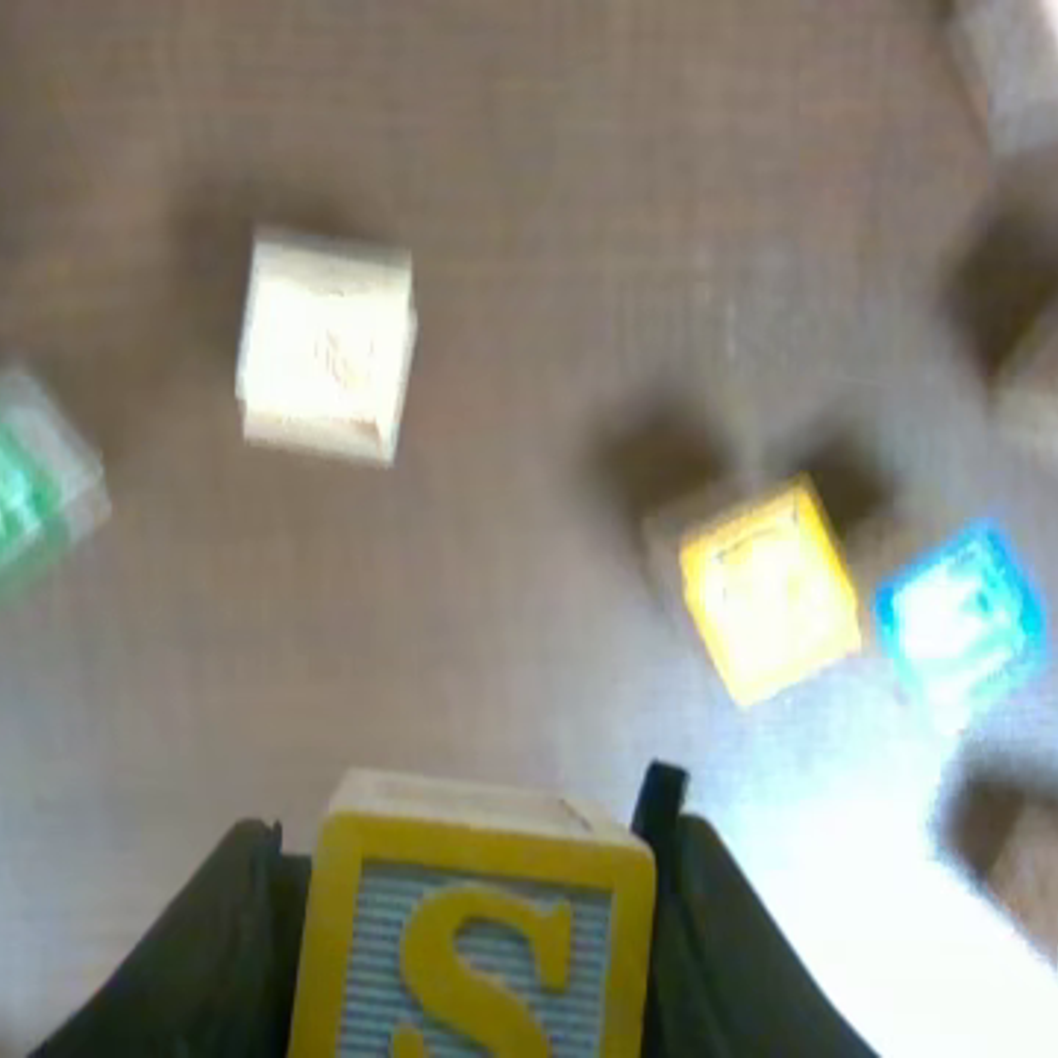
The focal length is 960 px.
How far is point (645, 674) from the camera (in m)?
0.236
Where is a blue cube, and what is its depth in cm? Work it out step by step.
Position in the image: (956, 612)
Edges: (901, 668), (1028, 583)
Size in the image = √((1028 − 901)² + (668 − 583)²) = 153 px
Actual size ≈ 3.2 cm
Depth = focal length × actual size ÷ size in the image = 960 × 3.2 ÷ 153 = 20.1 cm
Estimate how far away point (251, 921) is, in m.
0.072
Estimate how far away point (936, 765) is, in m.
0.244
